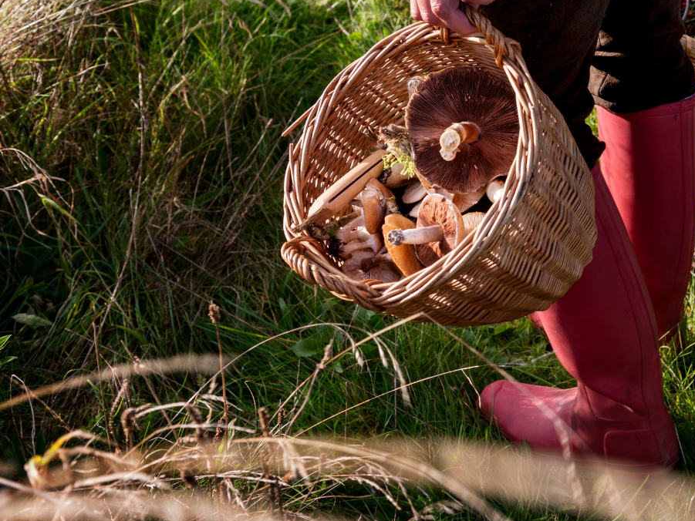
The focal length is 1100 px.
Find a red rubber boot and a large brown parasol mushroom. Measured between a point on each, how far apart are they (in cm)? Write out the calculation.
Red rubber boot: pixel (597, 363), depth ≈ 121.1 cm
Large brown parasol mushroom: pixel (461, 128), depth ≈ 112.6 cm
Gap in the image plane ≈ 30.1 cm
Depth gap = 121.1 − 112.6 = 8.5 cm
Distance = √(gap in the image plane² + depth gap²) = √(30.1² + 8.5²) = 31.3 cm
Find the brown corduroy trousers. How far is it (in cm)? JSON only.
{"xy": [597, 26], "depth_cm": 110.6}
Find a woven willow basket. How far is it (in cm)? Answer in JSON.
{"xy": [511, 226], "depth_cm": 99.0}
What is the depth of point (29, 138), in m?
1.616
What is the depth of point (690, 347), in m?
1.416
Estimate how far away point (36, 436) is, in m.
1.328
